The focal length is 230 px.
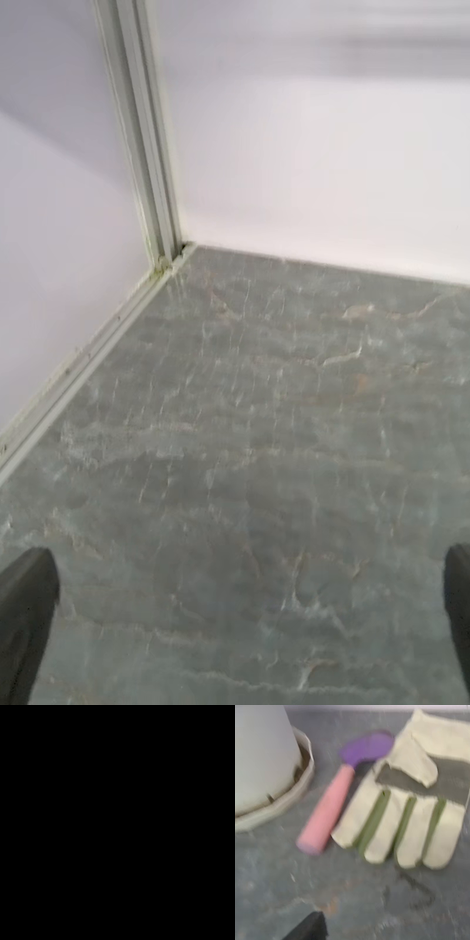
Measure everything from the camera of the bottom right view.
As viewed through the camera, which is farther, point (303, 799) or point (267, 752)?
point (303, 799)

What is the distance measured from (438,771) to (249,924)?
248 mm

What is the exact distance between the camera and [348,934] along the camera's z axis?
226 millimetres

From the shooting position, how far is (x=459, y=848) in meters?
0.238

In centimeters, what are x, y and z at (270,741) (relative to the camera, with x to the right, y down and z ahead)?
(-8.2, -8.2, 27.3)

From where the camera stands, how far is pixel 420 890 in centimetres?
22.8

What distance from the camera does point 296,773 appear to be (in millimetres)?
325

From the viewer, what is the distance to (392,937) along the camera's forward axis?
21.5 cm

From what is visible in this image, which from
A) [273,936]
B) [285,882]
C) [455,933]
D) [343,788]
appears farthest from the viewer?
[343,788]

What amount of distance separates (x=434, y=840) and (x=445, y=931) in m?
0.080

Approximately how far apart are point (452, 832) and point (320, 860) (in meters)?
0.144

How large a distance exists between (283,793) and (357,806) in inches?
3.75

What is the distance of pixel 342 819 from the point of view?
28.0 centimetres

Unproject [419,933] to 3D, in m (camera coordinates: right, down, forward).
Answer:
(0.061, 0.093, 0.210)

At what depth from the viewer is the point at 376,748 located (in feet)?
1.059

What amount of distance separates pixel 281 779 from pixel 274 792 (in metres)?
0.016

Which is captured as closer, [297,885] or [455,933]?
[455,933]

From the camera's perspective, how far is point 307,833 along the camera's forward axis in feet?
0.879

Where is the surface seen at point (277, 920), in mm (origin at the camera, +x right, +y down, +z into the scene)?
(-62, 81, 248)

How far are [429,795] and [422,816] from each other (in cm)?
3.2

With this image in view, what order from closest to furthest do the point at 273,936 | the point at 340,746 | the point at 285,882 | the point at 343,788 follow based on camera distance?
the point at 273,936 → the point at 285,882 → the point at 343,788 → the point at 340,746

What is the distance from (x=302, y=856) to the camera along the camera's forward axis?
0.277 m

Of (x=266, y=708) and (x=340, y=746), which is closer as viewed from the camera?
(x=266, y=708)
